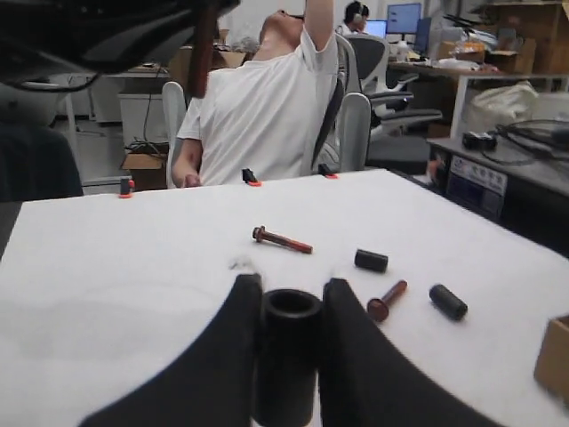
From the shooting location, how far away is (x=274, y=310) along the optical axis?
0.11 meters

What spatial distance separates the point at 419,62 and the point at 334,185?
10.059 feet

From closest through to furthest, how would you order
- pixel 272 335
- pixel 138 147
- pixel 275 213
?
1. pixel 272 335
2. pixel 275 213
3. pixel 138 147

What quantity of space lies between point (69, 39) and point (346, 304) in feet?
0.60

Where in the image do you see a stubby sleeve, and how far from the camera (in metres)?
[371, 260], 0.458 metres

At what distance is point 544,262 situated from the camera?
49.4 centimetres

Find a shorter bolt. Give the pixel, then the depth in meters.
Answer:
(387, 301), 0.392 meters

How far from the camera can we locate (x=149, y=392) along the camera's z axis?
0.07 meters

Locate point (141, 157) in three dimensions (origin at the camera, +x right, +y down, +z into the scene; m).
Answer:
(-0.787, -0.197, 2.302)

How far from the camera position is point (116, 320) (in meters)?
0.36

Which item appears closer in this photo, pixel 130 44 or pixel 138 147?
pixel 130 44

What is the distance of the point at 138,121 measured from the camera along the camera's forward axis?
2.64 metres

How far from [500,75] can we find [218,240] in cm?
307.1

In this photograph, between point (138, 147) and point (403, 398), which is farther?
point (138, 147)

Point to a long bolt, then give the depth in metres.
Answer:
(282,238), 0.500 metres

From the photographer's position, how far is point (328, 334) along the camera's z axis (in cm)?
10.1

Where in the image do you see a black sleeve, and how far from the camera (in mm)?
(289, 356), 107 mm

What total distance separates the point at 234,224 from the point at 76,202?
0.23 meters

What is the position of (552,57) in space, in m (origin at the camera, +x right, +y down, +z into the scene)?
(1.810, -0.947, 3.027)

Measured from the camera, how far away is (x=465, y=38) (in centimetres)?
313.1

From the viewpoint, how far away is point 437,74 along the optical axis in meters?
3.17
